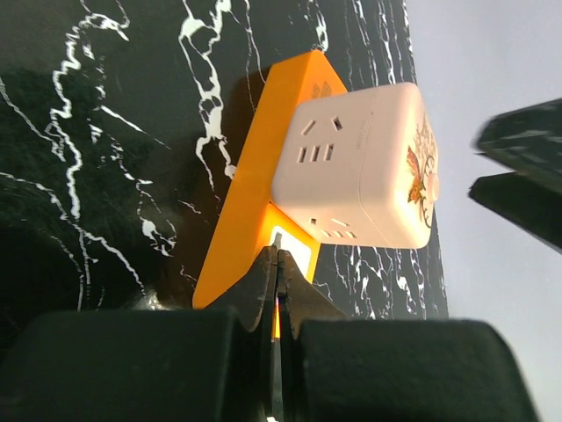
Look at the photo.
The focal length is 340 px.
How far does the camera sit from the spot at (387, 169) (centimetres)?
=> 12.2
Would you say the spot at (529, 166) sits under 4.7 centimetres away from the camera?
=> no
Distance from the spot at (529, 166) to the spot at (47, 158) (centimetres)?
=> 15.6
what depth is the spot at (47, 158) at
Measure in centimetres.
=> 11.3
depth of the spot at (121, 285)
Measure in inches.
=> 5.2
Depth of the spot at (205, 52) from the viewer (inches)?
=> 6.7
